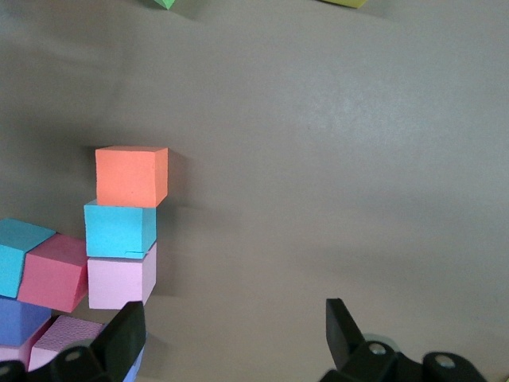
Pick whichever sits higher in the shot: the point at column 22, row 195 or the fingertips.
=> the point at column 22, row 195
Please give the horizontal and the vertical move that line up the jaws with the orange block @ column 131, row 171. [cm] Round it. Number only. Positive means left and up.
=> (12, 6)
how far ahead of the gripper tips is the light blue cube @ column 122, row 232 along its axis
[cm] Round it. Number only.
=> 17
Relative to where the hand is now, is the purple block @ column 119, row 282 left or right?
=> left
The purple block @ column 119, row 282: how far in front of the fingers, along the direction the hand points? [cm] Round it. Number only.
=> 17
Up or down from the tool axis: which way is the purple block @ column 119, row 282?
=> down
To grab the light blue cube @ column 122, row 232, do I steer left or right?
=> left
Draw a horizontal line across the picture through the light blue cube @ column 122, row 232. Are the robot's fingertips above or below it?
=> below
